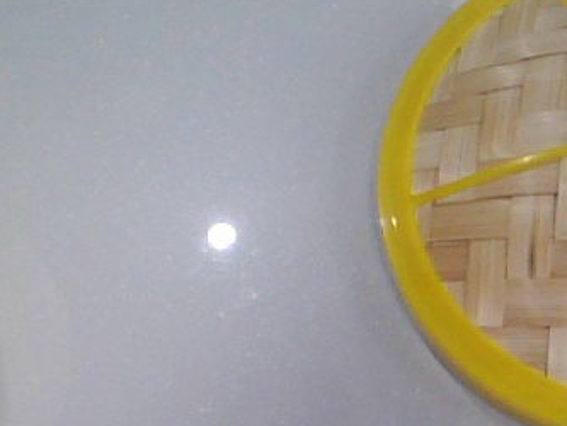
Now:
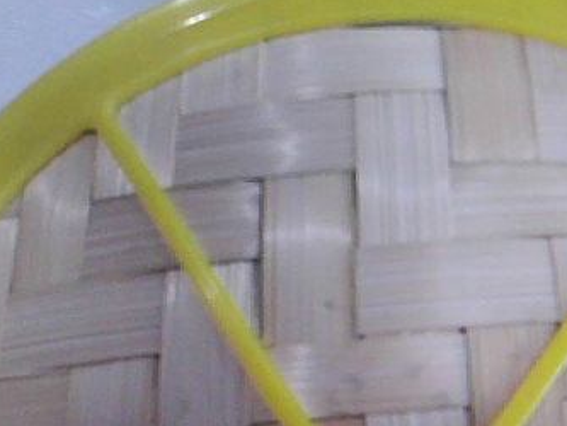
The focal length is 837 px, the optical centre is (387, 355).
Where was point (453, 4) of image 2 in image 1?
out of view
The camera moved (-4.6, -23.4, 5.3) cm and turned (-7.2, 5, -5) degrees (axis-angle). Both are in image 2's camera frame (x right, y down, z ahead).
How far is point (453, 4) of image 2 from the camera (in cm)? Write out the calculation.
Match in image 1: out of view, so can't triangulate
Depth ~ 14.1 cm
